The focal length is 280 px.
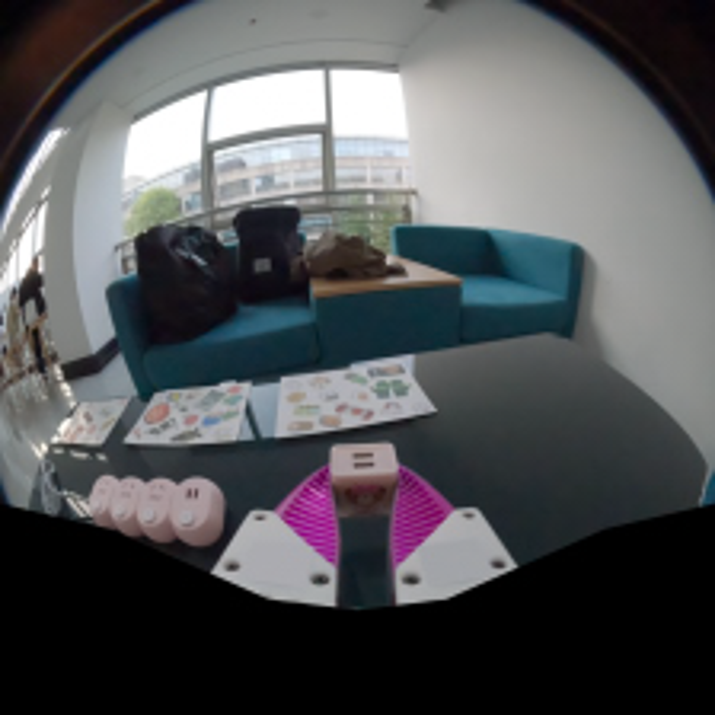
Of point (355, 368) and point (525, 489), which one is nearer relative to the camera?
point (525, 489)

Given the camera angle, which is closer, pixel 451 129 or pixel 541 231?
pixel 541 231

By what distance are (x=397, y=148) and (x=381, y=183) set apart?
1.664 feet

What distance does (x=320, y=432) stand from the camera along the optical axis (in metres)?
0.328

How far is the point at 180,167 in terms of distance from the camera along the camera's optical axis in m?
2.066

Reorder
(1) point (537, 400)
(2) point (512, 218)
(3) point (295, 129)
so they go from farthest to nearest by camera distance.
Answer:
(3) point (295, 129) > (2) point (512, 218) > (1) point (537, 400)

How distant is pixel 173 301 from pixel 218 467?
0.662m

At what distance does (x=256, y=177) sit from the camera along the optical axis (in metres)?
2.393

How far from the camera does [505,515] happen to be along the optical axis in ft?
0.649

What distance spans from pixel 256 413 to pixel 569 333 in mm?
1339

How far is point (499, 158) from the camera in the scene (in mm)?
1206

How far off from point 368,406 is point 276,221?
1.054 metres

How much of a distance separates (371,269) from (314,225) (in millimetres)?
2203

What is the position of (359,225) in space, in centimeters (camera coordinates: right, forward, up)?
(1.0, 275.9, 140.7)

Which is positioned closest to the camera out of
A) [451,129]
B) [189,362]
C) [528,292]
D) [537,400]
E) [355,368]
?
[537,400]

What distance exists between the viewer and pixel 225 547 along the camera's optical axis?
0.184 m

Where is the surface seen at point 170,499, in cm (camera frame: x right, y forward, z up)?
(-17.5, 18.8, -13.3)

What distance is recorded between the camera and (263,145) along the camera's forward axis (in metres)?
2.235

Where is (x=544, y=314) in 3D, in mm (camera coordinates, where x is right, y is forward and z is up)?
(764, 953, 174)

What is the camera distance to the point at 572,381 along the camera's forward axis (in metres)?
0.370

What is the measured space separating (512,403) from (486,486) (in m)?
0.156

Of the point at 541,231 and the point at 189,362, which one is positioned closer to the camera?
the point at 189,362

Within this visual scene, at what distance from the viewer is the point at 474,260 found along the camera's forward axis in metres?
1.511
